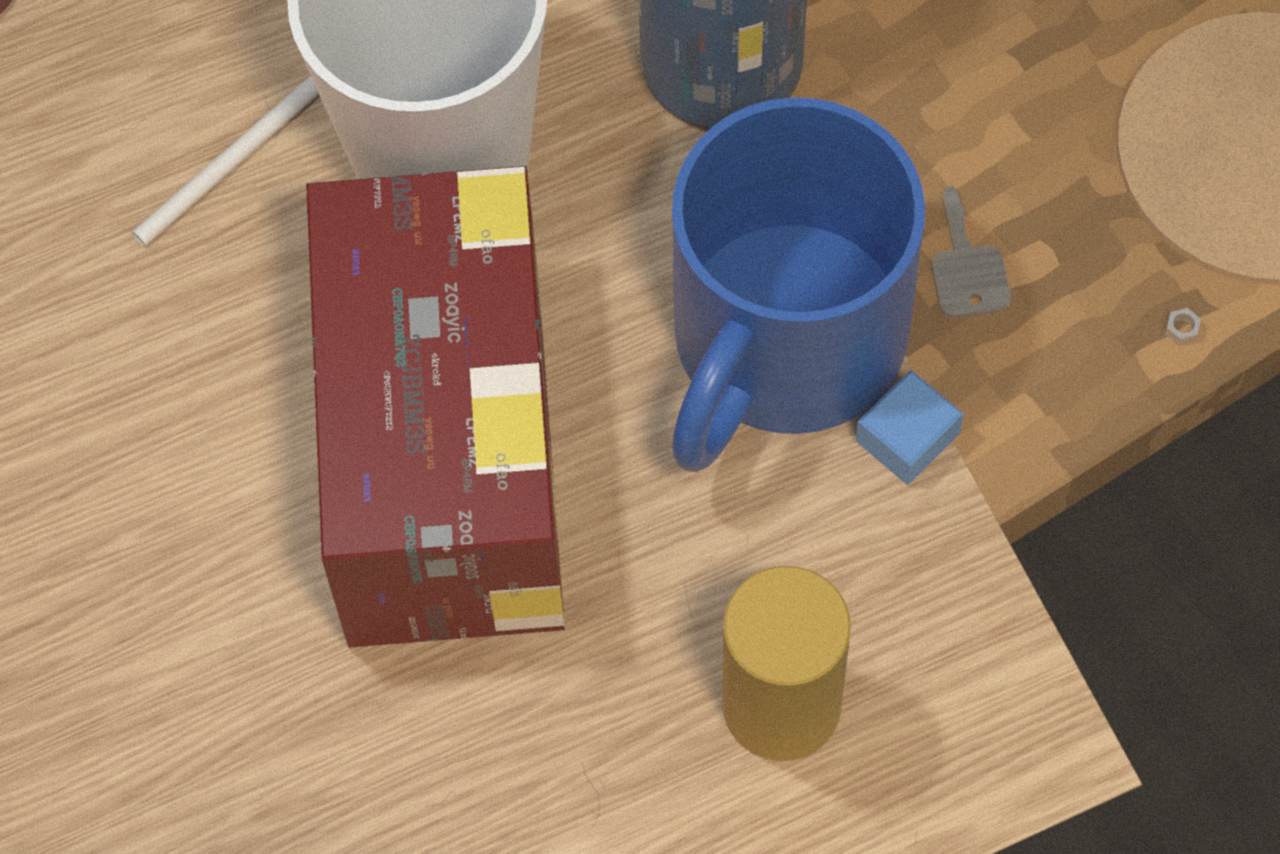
How far do you reckon the nut seen at x=1185, y=317 is from the mug seen at x=793, y=247?
Answer: Close to 125 millimetres.
please estimate depth for the nut seen at x=1185, y=317
Answer: Roughly 994 millimetres from the viewpoint.
Checking: how far is the mug seen at x=793, y=247 from my camera right now?
Answer: Looks like 1003 millimetres.
